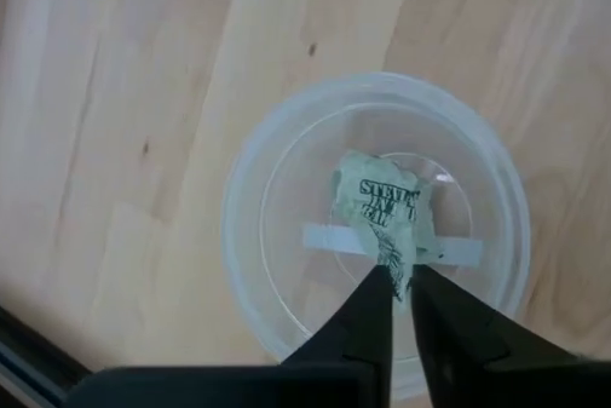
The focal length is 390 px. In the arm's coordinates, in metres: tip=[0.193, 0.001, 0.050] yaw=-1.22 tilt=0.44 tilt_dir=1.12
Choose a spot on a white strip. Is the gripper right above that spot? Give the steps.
White strip: pixel (455, 246)
Going straight down, the gripper lands at: (428, 250)
Offset right in the image ≈ 0.011 m
Offset up in the image ≈ 0.000 m
Image right, in the arm's axes = (cos(yaw), sin(yaw)) = (cos(-1.22), sin(-1.22)) = (0.344, -0.939)
Image up, in the arm's axes = (-sin(yaw), cos(yaw)) = (0.939, 0.344)
Move = offset right × image right + offset up × image up = 0.011 × (0.344, -0.939) + 0.000 × (0.939, 0.344) = (0.004, -0.010) m
New position = tip + move = (0.193, 0.001) + (0.004, -0.010) = (0.197, -0.009) m
Distance to move = √(0.004² + (-0.010)²) = 0.011 m
Lined up (within 0.02 m)? 0.011 < 0.02, so yes
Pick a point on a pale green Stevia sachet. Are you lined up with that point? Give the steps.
Pale green Stevia sachet: pixel (382, 205)
Going straight down, the gripper lands at: (428, 250)
Offset right in the image ≈ -0.018 m
Offset up in the image ≈ 0.018 m
Image right, in the arm's axes = (cos(yaw), sin(yaw)) = (cos(-1.22), sin(-1.22)) = (0.344, -0.939)
Image up, in the arm's axes = (-sin(yaw), cos(yaw)) = (0.939, 0.344)
Move = offset right × image right + offset up × image up = -0.018 × (0.344, -0.939) + 0.018 × (0.939, 0.344) = (0.011, 0.023) m
New position = tip + move = (0.193, 0.001) + (0.011, 0.023) = (0.204, 0.024) m
Distance to move = √(0.011² + 0.023²) = 0.025 m
Lined up (within 0.02 m)? 0.025 ≥ 0.02, so no
